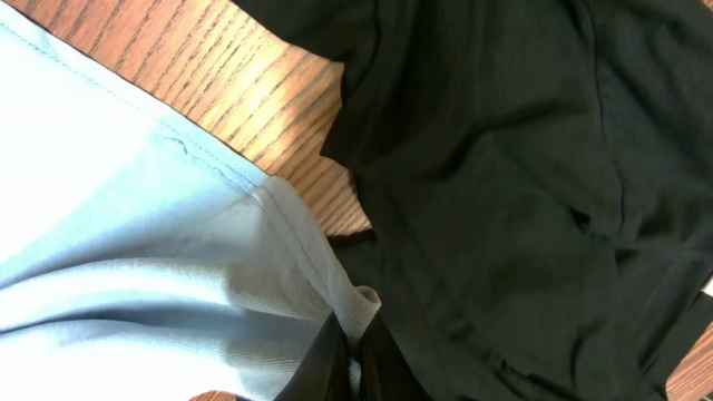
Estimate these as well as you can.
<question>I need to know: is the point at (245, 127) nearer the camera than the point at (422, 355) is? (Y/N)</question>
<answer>Y</answer>
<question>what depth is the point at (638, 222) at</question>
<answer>0.193 m or so.</answer>
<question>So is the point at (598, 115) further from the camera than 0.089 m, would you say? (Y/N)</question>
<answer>Y</answer>
